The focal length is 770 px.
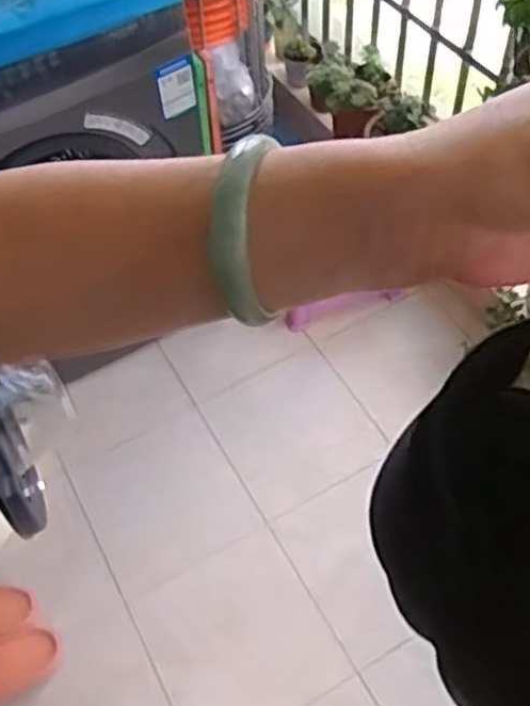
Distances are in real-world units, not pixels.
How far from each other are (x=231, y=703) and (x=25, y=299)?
1.226 m

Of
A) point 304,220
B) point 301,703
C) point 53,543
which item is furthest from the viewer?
point 53,543

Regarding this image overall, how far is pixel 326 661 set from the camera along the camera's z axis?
4.500 ft

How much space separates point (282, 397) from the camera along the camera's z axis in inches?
66.02

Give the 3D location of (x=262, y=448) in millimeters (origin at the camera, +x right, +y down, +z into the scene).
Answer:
(-7, 192, 1607)

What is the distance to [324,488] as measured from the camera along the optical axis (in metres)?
1.533

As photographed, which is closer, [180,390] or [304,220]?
[304,220]

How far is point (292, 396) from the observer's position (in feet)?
5.490

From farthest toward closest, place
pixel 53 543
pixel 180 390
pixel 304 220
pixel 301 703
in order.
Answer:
pixel 180 390 → pixel 53 543 → pixel 301 703 → pixel 304 220

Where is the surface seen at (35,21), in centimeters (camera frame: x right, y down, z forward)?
(-32.8, -47.3, 105.2)

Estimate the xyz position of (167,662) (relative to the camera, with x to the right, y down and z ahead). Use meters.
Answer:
(-0.173, 0.538, 1.399)

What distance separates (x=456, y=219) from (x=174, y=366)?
4.999ft

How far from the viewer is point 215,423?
1648mm

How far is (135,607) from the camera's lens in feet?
4.762

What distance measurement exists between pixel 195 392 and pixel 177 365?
87 mm

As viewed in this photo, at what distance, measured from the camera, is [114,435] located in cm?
162.5

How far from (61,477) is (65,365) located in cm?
24.9

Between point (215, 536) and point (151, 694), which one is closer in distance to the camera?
point (151, 694)

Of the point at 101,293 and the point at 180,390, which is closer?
the point at 101,293

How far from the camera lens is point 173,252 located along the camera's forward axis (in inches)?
10.39

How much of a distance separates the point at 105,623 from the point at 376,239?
53.18 inches

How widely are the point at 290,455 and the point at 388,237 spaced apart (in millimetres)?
1370

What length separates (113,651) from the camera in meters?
1.415
